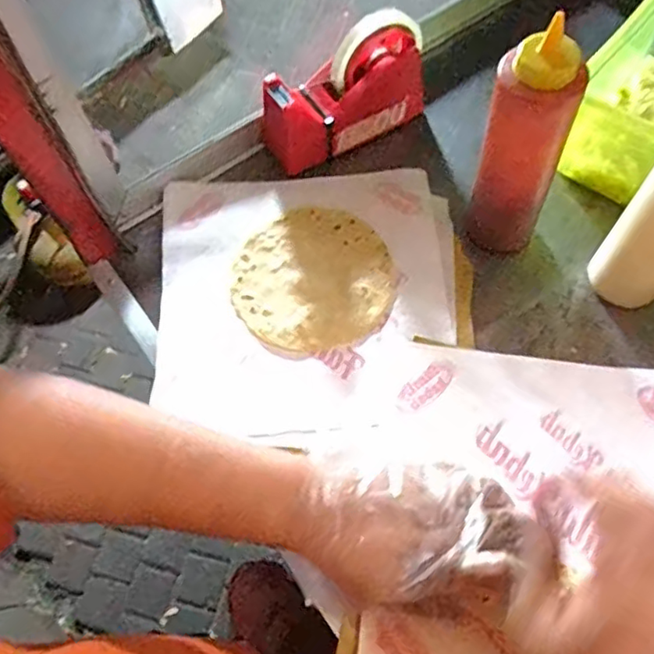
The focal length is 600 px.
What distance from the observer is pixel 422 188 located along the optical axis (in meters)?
0.561

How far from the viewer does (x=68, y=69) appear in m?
1.452

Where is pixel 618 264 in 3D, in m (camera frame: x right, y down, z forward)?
(0.225, -0.048, 0.463)

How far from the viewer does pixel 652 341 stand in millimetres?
499

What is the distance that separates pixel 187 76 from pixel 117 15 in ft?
1.459

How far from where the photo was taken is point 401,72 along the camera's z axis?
0.558 m

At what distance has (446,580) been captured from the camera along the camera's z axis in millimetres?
364

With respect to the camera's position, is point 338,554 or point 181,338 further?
point 181,338

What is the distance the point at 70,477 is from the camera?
0.366 metres

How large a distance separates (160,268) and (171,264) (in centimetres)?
1.0

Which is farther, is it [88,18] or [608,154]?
[88,18]

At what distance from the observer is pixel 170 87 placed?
1.917 m

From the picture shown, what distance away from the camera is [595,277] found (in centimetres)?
50.5

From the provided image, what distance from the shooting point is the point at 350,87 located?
547mm

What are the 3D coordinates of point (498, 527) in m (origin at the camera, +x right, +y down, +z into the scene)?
(0.109, 0.128, 0.381)

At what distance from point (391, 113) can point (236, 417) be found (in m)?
0.327

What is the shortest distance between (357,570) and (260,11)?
209.1 cm

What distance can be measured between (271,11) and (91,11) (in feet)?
2.751

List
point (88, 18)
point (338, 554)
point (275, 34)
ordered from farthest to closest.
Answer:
point (275, 34) → point (88, 18) → point (338, 554)

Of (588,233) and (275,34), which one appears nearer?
(588,233)

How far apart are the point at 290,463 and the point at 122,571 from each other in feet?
0.639

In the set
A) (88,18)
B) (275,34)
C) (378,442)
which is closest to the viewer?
(378,442)

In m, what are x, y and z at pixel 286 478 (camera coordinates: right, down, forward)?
(-0.025, 0.094, 0.372)
